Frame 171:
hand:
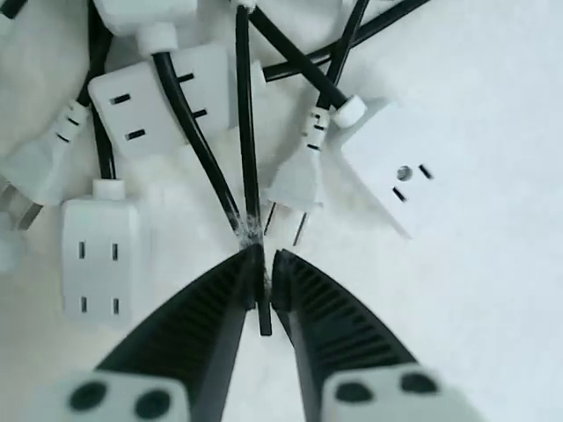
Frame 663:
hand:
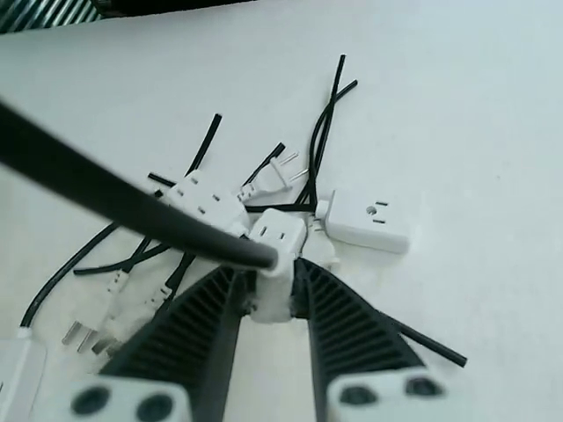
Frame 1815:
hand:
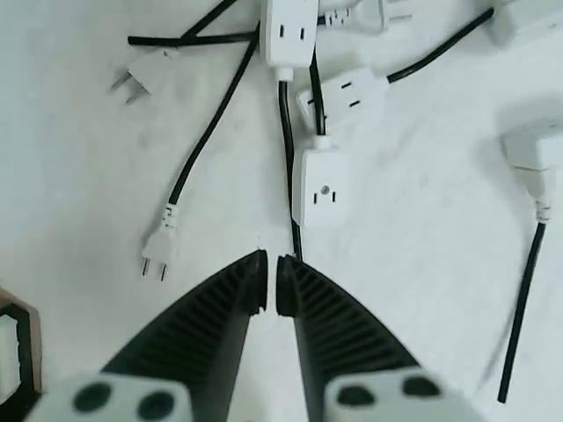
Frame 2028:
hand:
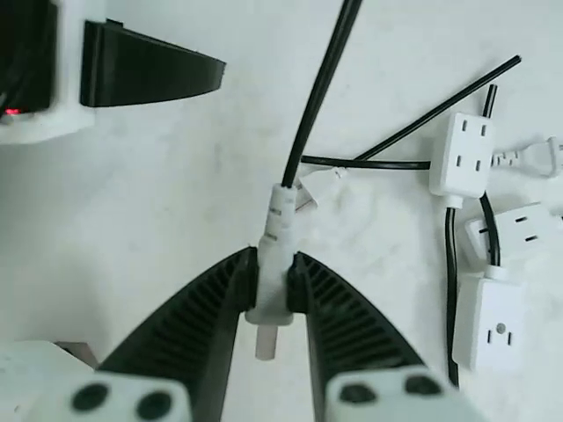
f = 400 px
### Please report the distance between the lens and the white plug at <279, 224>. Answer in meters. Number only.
0.128

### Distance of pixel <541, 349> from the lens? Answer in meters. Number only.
0.230

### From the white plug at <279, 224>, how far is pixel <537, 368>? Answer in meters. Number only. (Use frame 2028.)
0.198

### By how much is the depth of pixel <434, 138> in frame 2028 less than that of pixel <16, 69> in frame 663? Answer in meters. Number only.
0.161

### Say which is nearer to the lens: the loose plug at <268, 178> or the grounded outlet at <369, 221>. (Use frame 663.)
grounded outlet

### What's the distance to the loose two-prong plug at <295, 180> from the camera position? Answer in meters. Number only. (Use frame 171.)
0.156

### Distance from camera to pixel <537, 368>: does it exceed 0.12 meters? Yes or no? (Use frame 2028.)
Yes.

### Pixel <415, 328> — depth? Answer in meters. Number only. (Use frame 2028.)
0.242

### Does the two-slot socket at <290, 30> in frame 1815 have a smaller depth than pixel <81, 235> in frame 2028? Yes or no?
Yes.

